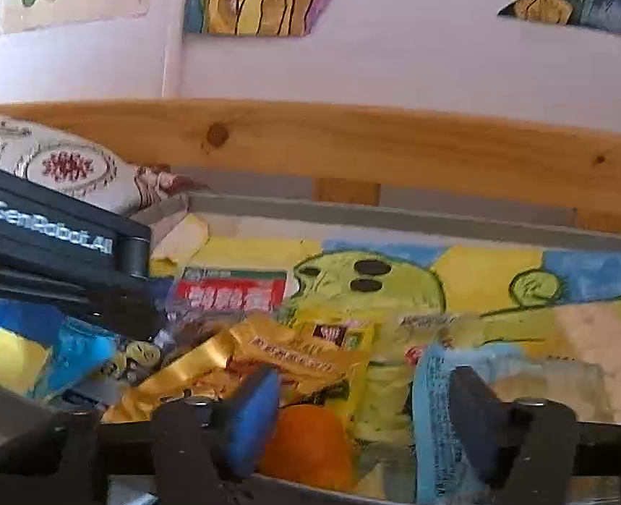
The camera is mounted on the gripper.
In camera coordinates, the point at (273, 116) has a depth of 396 millimeters.
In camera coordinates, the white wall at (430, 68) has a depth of 412 millimeters.
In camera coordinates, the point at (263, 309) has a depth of 282 millimeters.
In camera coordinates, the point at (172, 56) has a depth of 485 millimeters.
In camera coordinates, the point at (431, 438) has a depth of 178 millimeters.
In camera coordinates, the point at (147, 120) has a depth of 431 millimeters.
